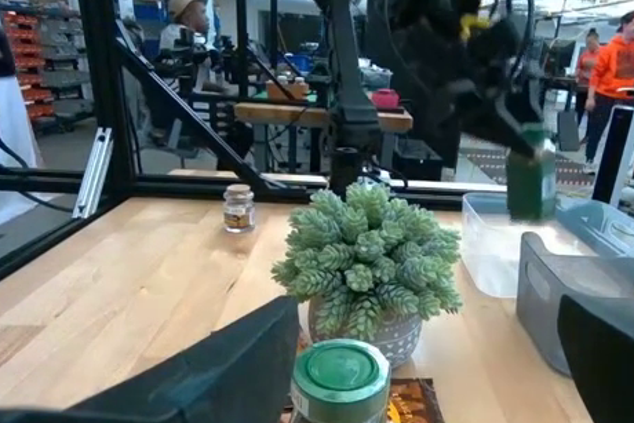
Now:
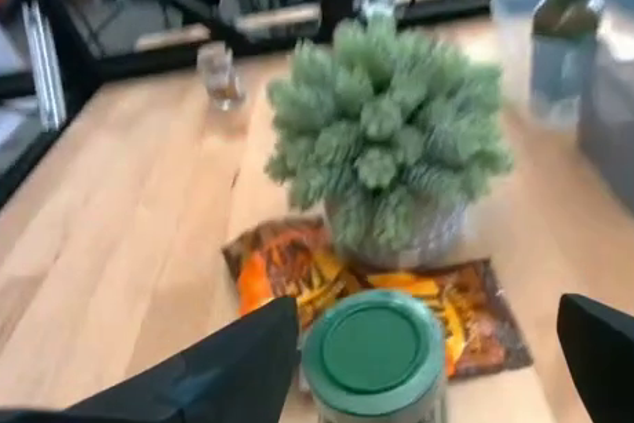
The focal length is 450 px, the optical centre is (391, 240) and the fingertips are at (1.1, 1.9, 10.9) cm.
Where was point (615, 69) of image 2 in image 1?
[548, 260]
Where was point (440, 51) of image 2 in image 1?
[419, 212]
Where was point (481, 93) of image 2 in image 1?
[443, 246]
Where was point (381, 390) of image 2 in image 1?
[343, 389]
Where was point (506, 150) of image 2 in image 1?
[457, 291]
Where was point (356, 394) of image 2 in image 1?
[326, 389]
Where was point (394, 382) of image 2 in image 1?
[354, 386]
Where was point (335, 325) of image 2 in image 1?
[318, 352]
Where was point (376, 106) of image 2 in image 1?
[369, 236]
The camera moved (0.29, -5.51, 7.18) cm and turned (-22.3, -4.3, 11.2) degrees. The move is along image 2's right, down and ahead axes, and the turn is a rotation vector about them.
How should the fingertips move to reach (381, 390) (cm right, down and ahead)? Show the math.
In image 1: (343, 389)
Lens distortion: small
With the camera's turn undone = (343, 389) rotated by (22.3, 4.3, -11.2) degrees = (390, 212)
Shift in y = 212 − 390 = -178 px
Pixels from centre = 212 − 240 = -28 px
Depth = (focal length × move down − pixels from centre × move ahead) / shift = (450 × (-5.51) − (-28) × 7.18) / (-178) = (-2479.5 − (-201.04)) / (-178) = -2278.46 / (-178) = 12.8 cm
Right of the camera = (x − centre x) × depth / focal length = (381 − 391) × 12.8 / 450 = -0.3 cm
Down from the camera = (y − centre y) × depth / focal length = (390 − 240) × 12.8 / 450 = 4.3 cm
Offset = (right, down, depth) − fingertips = (-0.3, 4.3, 12.8) − (1.1, 1.9, 10.9) = (-1.4, 2.4, 1.9) cm
Between the fingers? no
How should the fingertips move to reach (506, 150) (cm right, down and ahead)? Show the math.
In image 1: (457, 291)
Lens distortion: small
With the camera's turn undone = (457, 291) rotated by (22.3, 4.3, -11.2) degrees = (487, 94)
Shift in y = 94 − 150 = -56 px
Pixels from centre = 94 − 240 = -146 px
Depth = (focal length × move down − pixels from centre × move ahead) / shift = (450 × (-5.51) − (-146) × 7.18) / (-56) = (-2479.5 − (-1048.28)) / (-56) = -1431.22 / (-56) = 25.6 cm
Right of the camera = (x − centre x) × depth / focal length = (506 − 391) × 25.6 / 450 = 6.5 cm
Down from the camera = (y − centre y) × depth / focal length = (150 − 240) × 25.6 / 450 = -5.1 cm
Offset = (right, down, depth) − fingertips = (6.5, -5.1, 25.6) − (1.1, 1.9, 10.9) = (5.4, -7.0, 14.7) cm
Between the fingers? no
